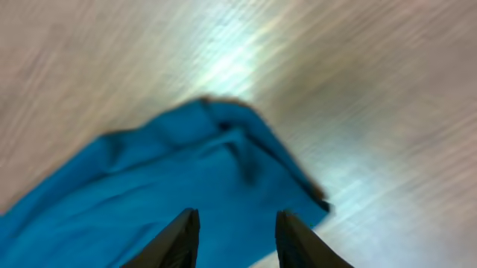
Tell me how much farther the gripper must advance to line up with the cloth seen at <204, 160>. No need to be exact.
12 cm
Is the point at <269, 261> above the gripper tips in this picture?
No
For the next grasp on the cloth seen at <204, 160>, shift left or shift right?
Left
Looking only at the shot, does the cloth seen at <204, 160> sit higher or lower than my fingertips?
Higher
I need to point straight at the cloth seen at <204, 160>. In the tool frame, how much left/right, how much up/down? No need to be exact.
3 cm to the left, 4 cm down
